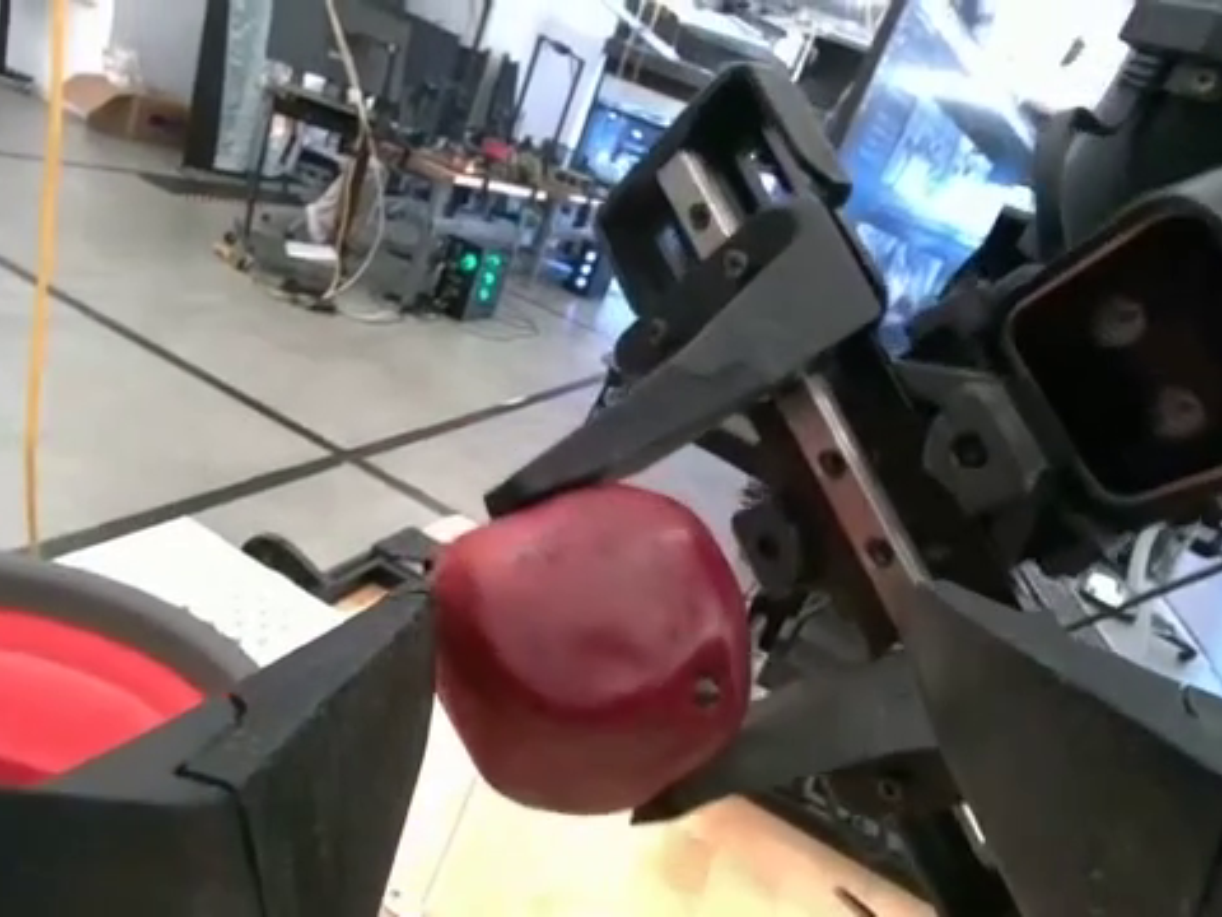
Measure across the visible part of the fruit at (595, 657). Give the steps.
True size ≈ 4.1 cm
Edges: (536, 504), (650, 799)
Size in the image = √((650 − 536)² + (799 − 504)²) = 316 px
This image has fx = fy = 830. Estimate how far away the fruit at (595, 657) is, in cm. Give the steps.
Distance = focal length × true size ÷ size in the image = 830 × 4.1 ÷ 316 = 10.8 cm
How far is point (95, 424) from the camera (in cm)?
247.7
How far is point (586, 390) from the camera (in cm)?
462.6
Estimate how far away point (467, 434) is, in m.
3.434
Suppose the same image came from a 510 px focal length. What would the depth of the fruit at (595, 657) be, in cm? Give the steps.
Distance = focal length × true size ÷ size in the image = 510 × 4.1 ÷ 316 = 6.6 cm
